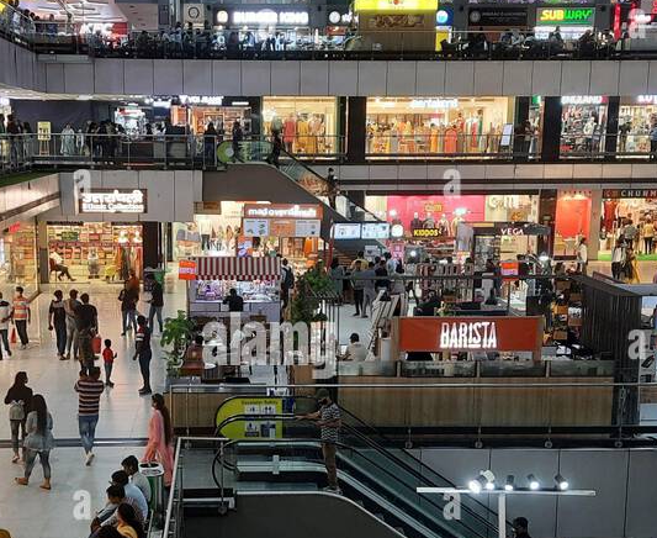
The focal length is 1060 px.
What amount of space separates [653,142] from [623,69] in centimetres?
342

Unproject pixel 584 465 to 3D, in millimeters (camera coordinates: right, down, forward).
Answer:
(3759, 2902, 15503)

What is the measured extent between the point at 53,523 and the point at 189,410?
3107 mm

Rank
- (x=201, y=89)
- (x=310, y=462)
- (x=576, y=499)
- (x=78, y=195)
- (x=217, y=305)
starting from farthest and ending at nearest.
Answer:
(x=201, y=89) → (x=78, y=195) → (x=217, y=305) → (x=576, y=499) → (x=310, y=462)

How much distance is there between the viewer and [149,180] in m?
27.8

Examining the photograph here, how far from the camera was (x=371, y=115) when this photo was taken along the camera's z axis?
38.0 metres

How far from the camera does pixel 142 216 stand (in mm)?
27601

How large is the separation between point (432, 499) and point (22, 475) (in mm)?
5244

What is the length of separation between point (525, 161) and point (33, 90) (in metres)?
15.8

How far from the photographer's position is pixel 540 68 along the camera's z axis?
112 ft

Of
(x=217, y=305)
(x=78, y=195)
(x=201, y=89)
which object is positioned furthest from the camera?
(x=201, y=89)

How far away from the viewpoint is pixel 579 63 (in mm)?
34126

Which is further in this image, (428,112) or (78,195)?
(428,112)

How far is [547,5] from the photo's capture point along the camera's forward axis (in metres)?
42.1

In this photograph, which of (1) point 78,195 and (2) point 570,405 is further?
(1) point 78,195

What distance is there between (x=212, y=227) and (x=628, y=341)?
1607 centimetres

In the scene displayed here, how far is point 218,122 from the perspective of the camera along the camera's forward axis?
37600mm

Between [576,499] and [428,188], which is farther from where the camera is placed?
[428,188]

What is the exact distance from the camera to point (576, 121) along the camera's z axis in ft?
125

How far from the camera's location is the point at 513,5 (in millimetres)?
36964

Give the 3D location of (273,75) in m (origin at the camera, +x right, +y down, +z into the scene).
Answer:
(-1.75, -5.85, 33.47)

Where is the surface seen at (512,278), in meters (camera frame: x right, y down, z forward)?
(4.32, 0.27, 25.41)

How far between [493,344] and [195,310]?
22.2 ft
